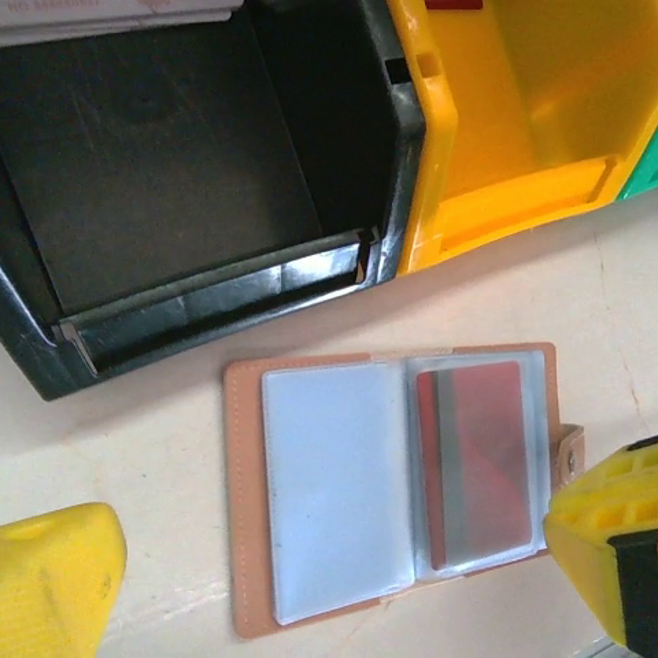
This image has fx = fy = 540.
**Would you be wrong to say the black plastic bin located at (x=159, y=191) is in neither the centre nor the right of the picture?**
No

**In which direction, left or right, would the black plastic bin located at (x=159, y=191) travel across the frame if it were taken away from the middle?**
Left

